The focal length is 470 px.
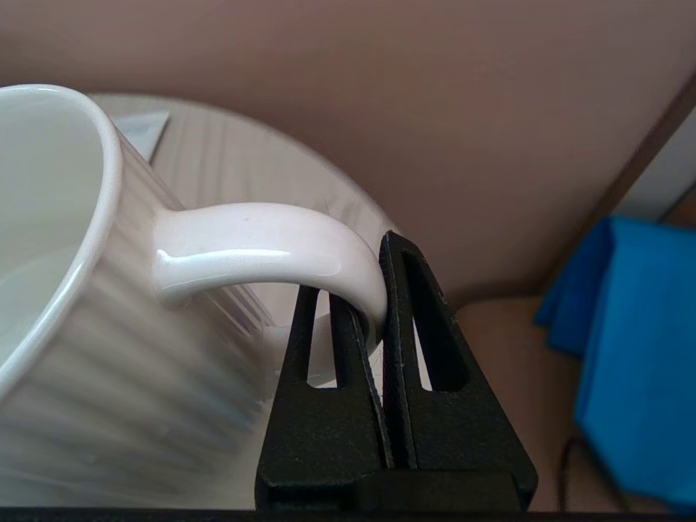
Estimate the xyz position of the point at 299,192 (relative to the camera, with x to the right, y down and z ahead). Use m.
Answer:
(-0.033, -0.045, 0.309)

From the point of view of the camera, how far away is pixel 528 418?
0.50 m

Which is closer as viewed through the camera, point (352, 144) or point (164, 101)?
point (164, 101)

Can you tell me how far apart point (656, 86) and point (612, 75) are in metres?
0.04

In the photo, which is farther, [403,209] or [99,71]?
[403,209]

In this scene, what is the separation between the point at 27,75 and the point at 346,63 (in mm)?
279

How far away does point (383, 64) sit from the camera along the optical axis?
376 mm

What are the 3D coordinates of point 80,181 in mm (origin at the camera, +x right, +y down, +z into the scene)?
(-67, -20, 114)

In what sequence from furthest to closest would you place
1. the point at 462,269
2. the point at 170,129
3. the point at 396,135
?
the point at 462,269 → the point at 396,135 → the point at 170,129

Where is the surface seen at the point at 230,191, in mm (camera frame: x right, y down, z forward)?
(-79, -47, 312)

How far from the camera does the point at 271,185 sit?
31.4cm

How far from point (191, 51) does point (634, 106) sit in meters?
0.37

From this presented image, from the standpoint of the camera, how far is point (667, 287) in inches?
15.83

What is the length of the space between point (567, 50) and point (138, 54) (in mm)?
338

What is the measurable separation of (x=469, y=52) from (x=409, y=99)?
61mm

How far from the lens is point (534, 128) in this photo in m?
0.43

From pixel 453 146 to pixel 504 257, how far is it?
8.60 inches

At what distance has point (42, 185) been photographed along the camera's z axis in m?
0.11

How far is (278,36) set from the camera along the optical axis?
35.6 centimetres

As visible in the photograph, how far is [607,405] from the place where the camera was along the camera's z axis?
1.302 feet

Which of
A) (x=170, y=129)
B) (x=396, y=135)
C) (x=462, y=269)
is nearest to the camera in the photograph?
(x=170, y=129)

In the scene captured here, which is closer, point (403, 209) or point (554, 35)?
point (554, 35)

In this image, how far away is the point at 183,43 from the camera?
0.36 m
